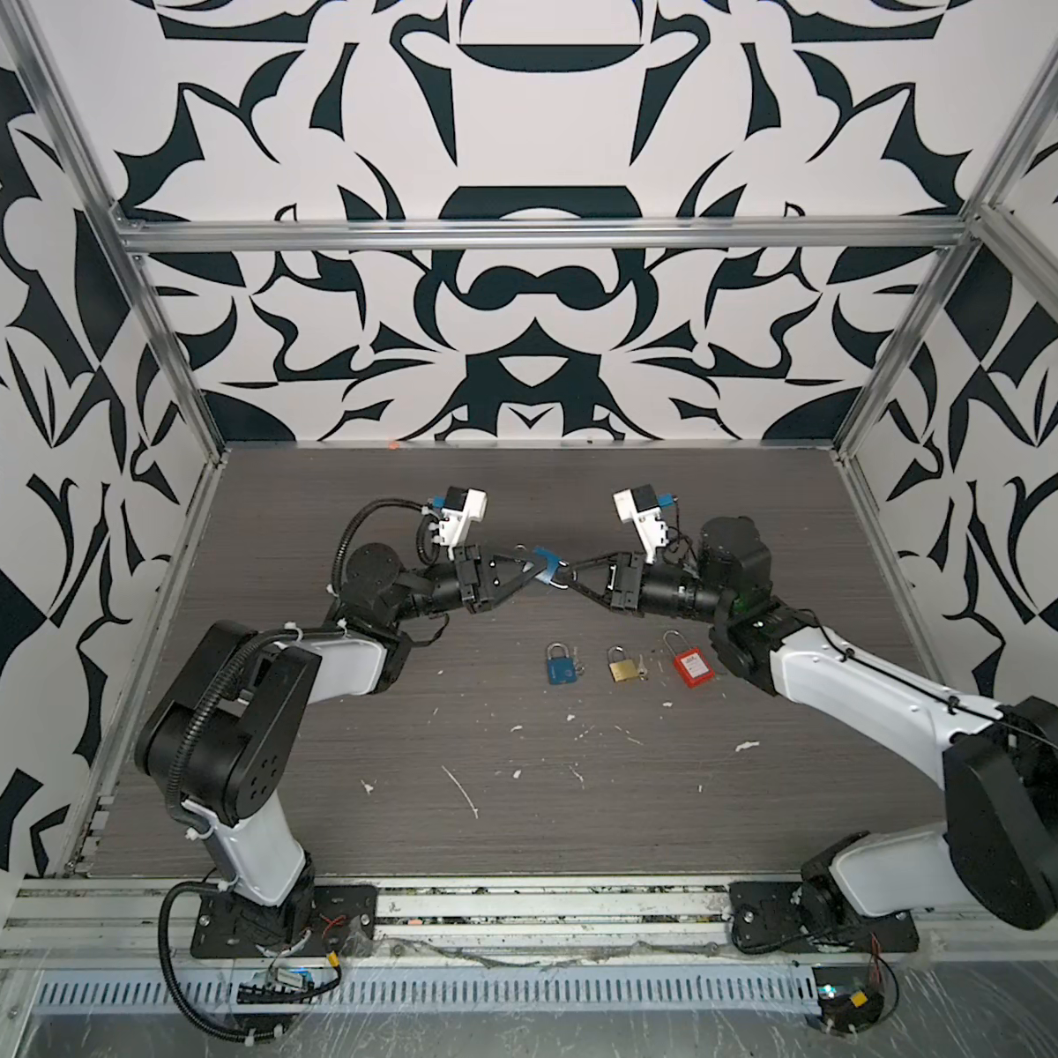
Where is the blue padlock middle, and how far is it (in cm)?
(562, 669), 95.0 cm
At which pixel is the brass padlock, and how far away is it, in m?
(622, 667), 0.965 m
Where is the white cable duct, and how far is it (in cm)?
(705, 986), 72.3 cm
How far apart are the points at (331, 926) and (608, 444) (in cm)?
89.4
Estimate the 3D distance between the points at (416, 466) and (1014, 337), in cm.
92.6
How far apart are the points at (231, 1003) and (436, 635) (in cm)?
44.1
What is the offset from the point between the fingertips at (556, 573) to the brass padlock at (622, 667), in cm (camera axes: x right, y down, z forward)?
11.0, 15.2, 18.8
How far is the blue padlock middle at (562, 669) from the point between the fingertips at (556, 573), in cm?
23.1
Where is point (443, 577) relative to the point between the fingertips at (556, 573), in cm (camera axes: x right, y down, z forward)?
-12.9, 0.3, -2.3
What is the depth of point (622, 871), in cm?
79.5
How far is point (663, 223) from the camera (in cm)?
96.5
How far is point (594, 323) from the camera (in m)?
1.091
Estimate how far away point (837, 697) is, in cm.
56.9
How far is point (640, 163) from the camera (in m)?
0.895
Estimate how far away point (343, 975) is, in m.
0.717
